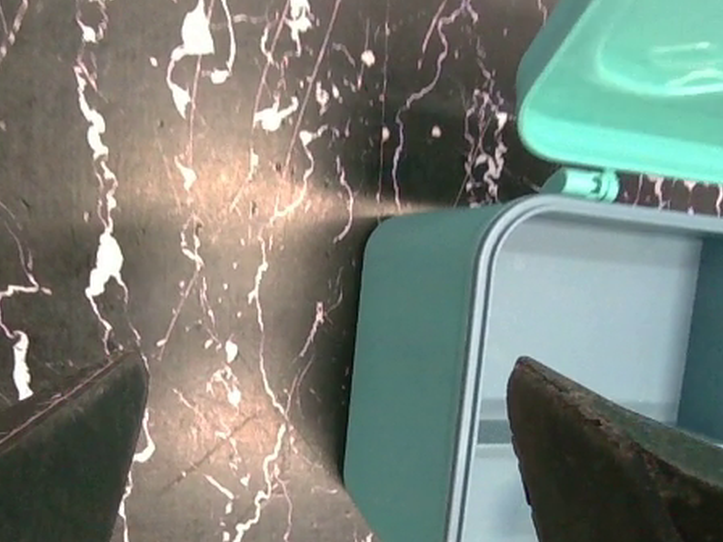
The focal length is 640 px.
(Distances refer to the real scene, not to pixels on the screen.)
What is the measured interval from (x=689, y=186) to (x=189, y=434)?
0.998 feet

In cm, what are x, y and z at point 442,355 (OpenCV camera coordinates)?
(2.6, 2.7, 20.2)

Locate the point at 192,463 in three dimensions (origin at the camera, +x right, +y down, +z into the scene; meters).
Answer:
(-0.079, 0.091, 0.291)

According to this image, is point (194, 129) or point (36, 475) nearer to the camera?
point (36, 475)

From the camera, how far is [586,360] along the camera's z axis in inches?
9.02

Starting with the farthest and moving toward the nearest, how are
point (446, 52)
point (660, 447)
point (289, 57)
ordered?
point (446, 52), point (289, 57), point (660, 447)

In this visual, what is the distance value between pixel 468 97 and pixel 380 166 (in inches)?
2.31

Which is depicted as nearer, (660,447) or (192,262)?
(660,447)

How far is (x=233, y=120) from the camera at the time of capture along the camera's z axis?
286 millimetres

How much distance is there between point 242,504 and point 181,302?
10.3cm

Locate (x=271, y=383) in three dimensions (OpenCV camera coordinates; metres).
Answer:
(-0.043, 0.054, 0.300)

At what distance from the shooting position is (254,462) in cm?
30.1

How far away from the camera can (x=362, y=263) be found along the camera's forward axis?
31.0 cm

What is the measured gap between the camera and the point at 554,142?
0.199m

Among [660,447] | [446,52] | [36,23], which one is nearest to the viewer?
[660,447]

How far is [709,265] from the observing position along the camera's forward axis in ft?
0.781

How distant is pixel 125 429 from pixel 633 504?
0.324 feet

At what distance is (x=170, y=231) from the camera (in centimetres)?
28.1

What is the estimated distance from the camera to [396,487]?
0.237 m

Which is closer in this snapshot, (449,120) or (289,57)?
(289,57)

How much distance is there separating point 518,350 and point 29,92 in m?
0.222

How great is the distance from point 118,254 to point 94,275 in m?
0.014

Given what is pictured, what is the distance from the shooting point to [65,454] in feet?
0.334
